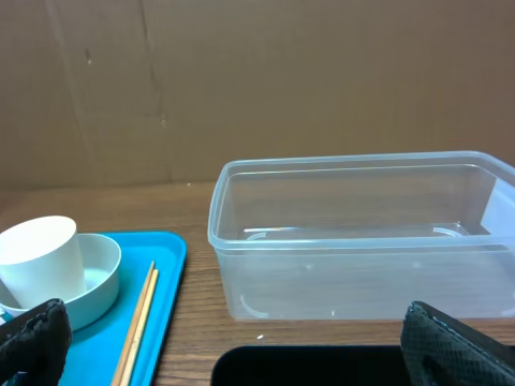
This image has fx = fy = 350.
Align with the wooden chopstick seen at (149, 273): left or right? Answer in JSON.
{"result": "left"}
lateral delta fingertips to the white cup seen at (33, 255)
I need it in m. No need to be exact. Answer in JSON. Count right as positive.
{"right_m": -0.19}
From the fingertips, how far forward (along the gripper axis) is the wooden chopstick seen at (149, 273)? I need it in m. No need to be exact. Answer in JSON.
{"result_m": 0.25}
